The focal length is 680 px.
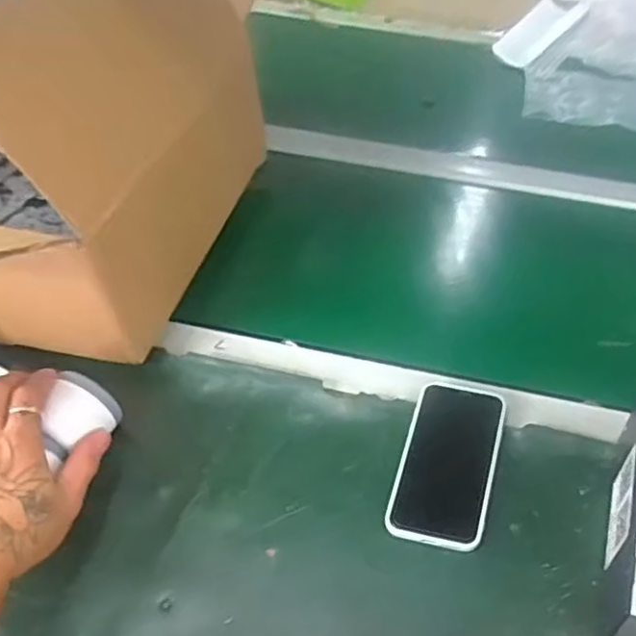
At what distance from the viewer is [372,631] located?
43.8 cm

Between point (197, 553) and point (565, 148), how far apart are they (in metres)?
0.69

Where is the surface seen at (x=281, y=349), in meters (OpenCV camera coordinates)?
(-0.032, 0.034, 0.652)

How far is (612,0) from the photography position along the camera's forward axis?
1.13 metres

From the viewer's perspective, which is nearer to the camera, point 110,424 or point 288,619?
point 288,619

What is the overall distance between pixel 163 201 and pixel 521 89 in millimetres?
542

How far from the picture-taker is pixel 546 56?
1020 millimetres

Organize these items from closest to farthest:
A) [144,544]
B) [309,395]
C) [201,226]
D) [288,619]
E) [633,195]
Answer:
[288,619], [144,544], [309,395], [201,226], [633,195]

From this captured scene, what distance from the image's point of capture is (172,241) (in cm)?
65.1

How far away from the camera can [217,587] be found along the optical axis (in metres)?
0.48

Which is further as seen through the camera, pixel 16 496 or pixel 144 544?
pixel 144 544

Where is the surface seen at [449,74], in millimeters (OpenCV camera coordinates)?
(186, -323, 976)

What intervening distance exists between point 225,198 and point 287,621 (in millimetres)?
443

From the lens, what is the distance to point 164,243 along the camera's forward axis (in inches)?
25.18

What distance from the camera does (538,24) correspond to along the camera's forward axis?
1.07 metres

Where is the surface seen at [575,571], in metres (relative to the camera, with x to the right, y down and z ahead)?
(0.190, 0.187, 0.457)

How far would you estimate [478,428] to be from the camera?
538mm

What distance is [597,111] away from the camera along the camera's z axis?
93.7 centimetres

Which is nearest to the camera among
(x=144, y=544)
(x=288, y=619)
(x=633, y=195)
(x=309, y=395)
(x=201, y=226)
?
(x=288, y=619)

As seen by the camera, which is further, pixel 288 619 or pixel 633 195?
pixel 633 195

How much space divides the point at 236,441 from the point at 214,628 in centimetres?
15.7

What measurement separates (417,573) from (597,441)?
0.638 feet

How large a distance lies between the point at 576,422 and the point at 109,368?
0.41 metres
